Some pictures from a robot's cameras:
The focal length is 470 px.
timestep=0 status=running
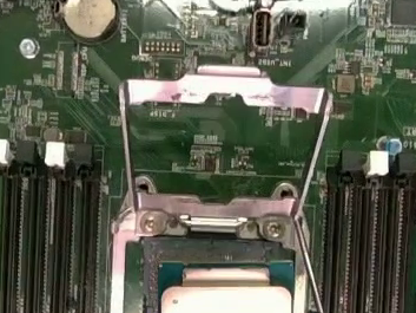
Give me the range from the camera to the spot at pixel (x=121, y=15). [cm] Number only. 18.1
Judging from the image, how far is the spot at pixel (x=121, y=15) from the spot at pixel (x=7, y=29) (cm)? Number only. 4.5
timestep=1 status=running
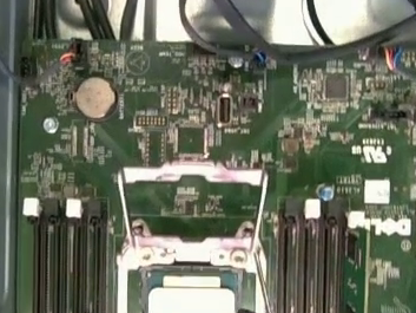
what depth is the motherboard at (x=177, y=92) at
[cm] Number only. 24.1
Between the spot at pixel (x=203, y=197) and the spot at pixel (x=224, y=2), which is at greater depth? spot at pixel (x=203, y=197)
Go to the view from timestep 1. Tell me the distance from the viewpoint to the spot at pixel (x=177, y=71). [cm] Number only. 24.1
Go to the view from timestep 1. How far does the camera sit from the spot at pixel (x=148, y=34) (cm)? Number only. 25.5
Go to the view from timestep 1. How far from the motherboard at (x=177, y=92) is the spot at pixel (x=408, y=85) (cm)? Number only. 12.0
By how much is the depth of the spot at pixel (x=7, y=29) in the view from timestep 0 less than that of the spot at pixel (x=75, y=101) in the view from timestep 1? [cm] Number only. 5.6
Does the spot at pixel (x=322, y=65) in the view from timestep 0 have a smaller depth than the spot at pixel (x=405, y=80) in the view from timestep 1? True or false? true
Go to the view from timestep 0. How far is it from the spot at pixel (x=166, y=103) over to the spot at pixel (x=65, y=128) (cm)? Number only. 4.1
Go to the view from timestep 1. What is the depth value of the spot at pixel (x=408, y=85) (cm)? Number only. 24.4
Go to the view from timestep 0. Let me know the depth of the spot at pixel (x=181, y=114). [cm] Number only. 18.2
